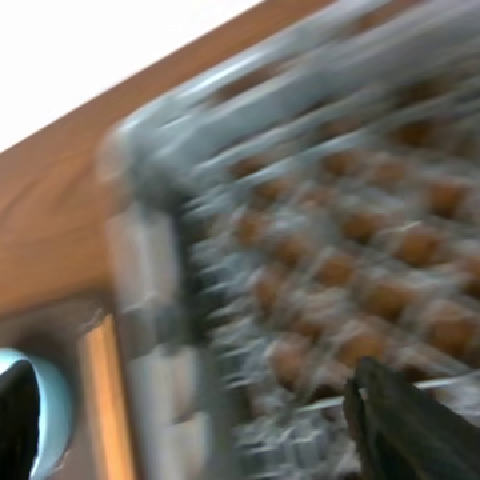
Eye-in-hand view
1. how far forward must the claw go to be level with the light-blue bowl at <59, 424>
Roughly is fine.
Approximately 21 centimetres.
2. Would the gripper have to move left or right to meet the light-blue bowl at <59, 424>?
Left.
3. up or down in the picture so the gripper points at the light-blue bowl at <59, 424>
Down.
